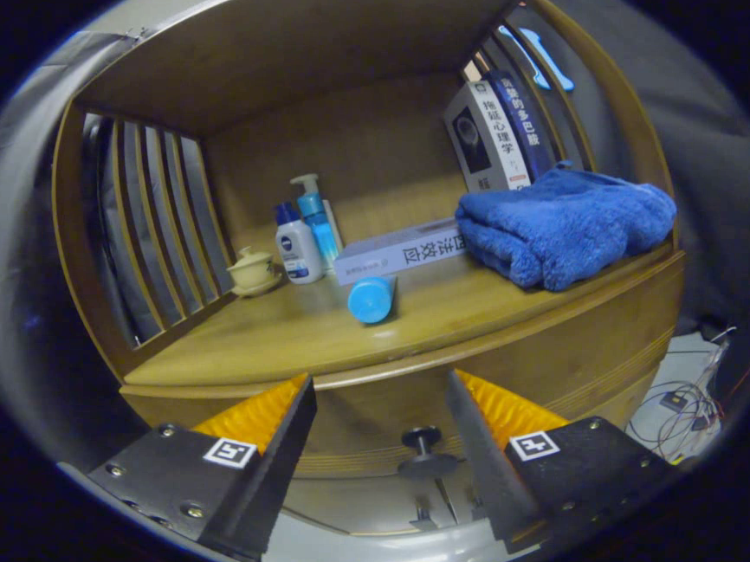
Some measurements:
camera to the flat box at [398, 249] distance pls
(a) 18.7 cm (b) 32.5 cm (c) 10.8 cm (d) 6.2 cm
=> b
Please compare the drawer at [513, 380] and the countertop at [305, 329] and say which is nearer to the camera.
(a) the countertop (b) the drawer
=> b
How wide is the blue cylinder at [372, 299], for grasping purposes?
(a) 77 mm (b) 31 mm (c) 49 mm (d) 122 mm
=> b
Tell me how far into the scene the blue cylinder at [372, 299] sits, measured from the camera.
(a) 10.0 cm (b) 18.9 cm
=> b
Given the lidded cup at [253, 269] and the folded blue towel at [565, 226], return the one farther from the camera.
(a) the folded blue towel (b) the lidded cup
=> b
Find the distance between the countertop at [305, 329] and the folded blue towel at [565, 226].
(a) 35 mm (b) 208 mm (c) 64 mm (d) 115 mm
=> b
